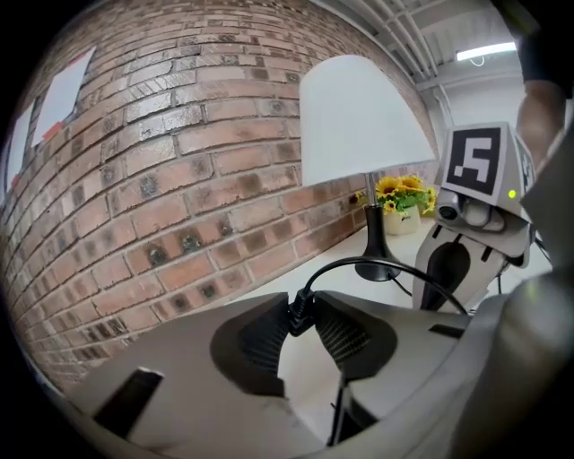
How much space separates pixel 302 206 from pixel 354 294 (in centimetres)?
22.7

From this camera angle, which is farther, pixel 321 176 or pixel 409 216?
pixel 409 216

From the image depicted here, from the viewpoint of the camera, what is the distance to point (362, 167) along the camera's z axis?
4.55 inches

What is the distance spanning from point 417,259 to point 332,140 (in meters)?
0.171

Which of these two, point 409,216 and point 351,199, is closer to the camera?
point 409,216

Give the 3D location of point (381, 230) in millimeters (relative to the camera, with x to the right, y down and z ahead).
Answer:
(155, 11, 223)

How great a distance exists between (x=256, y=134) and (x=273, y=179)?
4.35 inches

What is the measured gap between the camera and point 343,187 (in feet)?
1.318

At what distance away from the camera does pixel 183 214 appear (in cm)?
20.9

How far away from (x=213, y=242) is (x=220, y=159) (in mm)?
166

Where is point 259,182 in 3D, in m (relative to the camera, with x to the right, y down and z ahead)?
(-0.078, -0.092, 0.277)

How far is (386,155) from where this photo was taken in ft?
0.347

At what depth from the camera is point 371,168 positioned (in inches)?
4.39

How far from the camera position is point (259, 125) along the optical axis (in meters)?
0.258

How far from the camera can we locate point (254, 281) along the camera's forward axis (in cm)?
29.1

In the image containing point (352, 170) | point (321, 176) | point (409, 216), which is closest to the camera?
point (352, 170)

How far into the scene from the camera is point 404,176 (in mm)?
671

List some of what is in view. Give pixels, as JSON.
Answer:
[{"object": "black cord", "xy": [396, 265]}]
